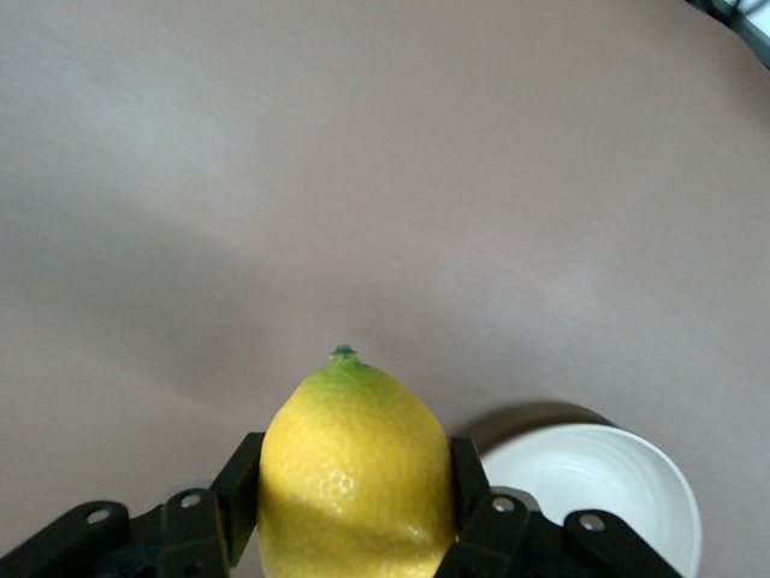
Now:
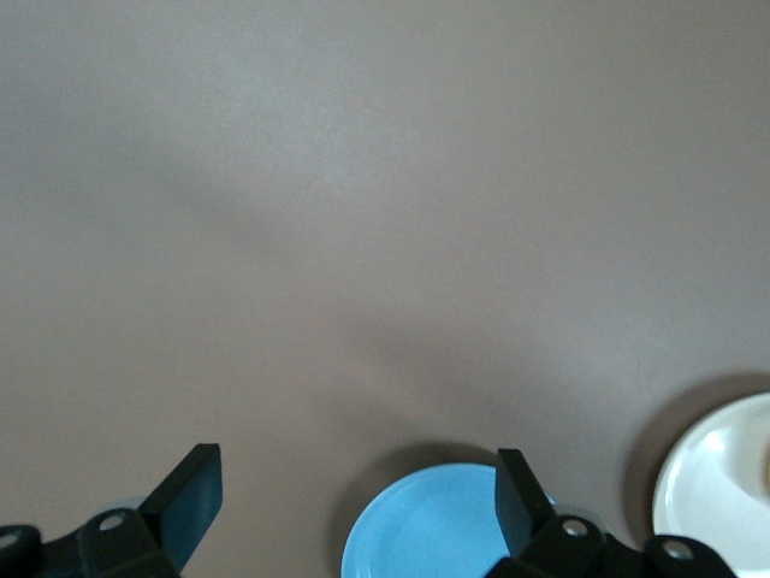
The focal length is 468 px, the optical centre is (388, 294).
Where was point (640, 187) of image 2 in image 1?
[322, 195]
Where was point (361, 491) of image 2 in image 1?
out of view
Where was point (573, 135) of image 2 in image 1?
[210, 136]
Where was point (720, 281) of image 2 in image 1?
[452, 300]
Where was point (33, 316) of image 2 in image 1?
out of view
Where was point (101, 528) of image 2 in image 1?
on the gripper
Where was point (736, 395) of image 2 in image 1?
[501, 434]
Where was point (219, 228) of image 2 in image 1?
out of view
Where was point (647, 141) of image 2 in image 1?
[317, 131]
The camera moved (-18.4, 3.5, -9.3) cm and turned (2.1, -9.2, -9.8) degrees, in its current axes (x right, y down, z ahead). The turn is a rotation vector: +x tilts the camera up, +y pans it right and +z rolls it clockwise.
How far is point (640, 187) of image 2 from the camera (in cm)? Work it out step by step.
Same point in image 1: (322, 195)
Lens distortion: small
With the camera's turn undone = (322, 195) rotated by (-2.1, 9.2, 9.8) degrees = (413, 210)
Parallax in x = 413 - 640 = -227 px
Pixels from centre = 413 - 388 = 25 px
Depth = (focal length · move right - pixels from centre · move ahead) / parallax = (468 · (-18.4) - 25 · (-9.3)) / (-227) = (-8611.2 - (-232.5)) / (-227) = -8378.7 / (-227) = 36.9 cm
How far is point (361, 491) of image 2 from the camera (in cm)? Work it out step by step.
Same point in image 1: out of view, so can't triangulate
Estimated depth ≈ 40.1 cm
